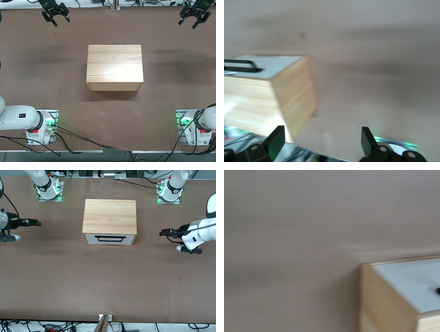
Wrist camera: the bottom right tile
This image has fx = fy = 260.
How much distance separates the camera from the surface at x=285, y=299?
A. 481 millimeters
B. 754 millimeters
C. 307 millimeters
D. 1181 millimeters
Answer:
A.
For this image, is the camera closer to the surface at x=429, y=237 or not, when compared with the surface at x=258, y=215?
A. Yes
B. No
Answer:
B.
Tell me which of the surface at x=252, y=237 and the surface at x=434, y=293 is more distant from the lens.
A. the surface at x=252, y=237
B. the surface at x=434, y=293
Answer:
A.
